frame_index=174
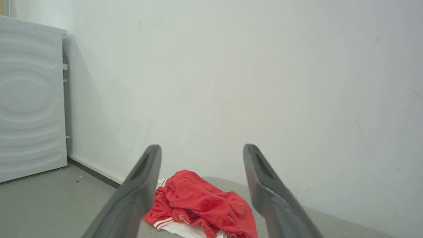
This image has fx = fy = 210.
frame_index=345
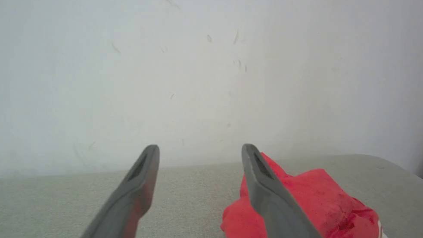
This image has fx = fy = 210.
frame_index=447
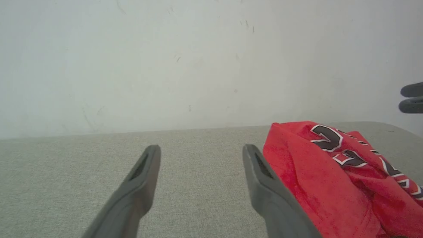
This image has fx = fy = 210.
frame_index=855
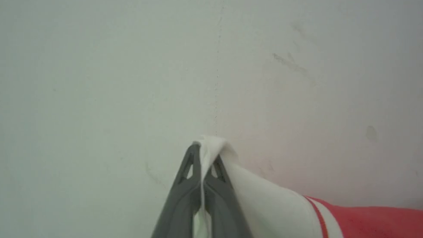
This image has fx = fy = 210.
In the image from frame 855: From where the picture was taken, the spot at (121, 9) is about 142 millimetres away.
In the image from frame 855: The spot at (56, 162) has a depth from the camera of 176 millimetres.
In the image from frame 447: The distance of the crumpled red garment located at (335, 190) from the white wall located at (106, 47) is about 495 millimetres.
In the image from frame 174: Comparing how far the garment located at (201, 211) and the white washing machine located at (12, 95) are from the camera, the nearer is the garment.
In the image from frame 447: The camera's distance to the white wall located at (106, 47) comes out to 467 millimetres.
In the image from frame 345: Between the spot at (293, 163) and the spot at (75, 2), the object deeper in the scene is the spot at (293, 163).
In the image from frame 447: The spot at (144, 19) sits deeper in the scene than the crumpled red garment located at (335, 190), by 227 millimetres.
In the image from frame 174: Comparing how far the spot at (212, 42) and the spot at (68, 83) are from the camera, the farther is the spot at (68, 83).
